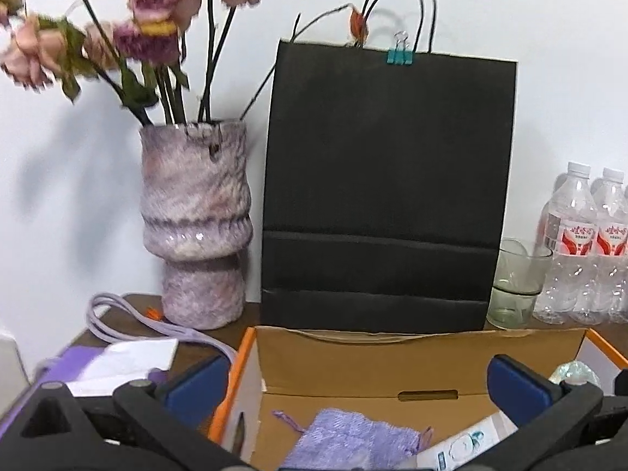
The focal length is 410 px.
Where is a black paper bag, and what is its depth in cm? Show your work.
Pixel: (386, 173)
Opposite edges: (265, 182), (504, 202)
Apparent size = sqrt((504 - 265)**2 + (202 - 182)**2) = 240 px
Real size ~ 25.0 cm
Distance from the camera = focal length * real size / apparent size = 410 * 25.0 / 240 = 42.7 cm
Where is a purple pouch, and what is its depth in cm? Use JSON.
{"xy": [340, 439], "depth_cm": 29.7}
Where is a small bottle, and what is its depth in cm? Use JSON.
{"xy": [571, 210], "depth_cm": 48.8}
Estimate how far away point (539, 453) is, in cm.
6.4
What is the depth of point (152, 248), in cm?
41.9
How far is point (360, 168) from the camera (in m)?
0.411
